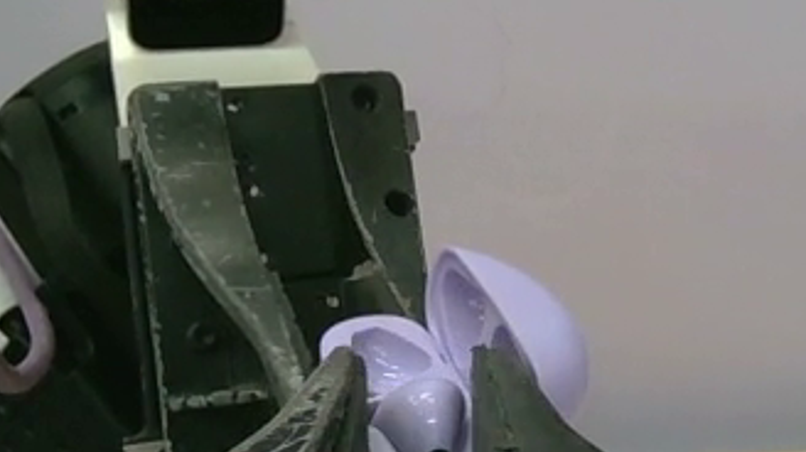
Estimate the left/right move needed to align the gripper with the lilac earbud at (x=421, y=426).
Left: 1 mm.
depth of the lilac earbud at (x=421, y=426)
147 mm.
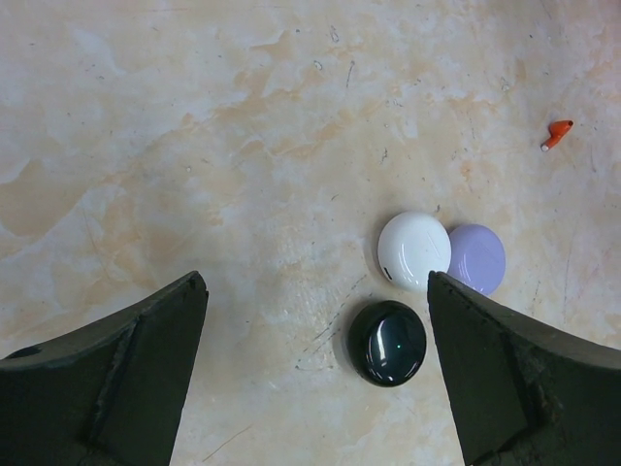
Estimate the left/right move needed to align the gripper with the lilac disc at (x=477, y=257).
Right: 104 mm.
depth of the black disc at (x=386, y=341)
210 mm.
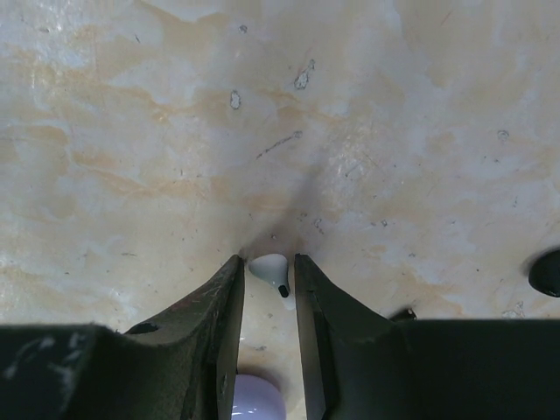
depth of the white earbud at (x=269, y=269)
151 mm.
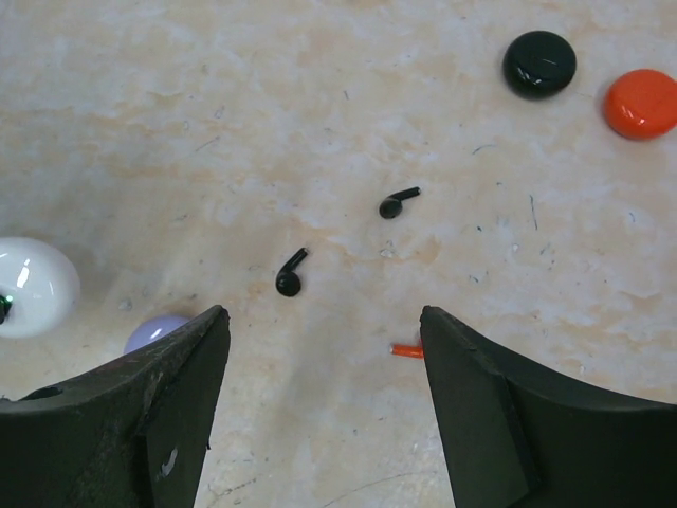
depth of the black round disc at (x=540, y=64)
280 mm.
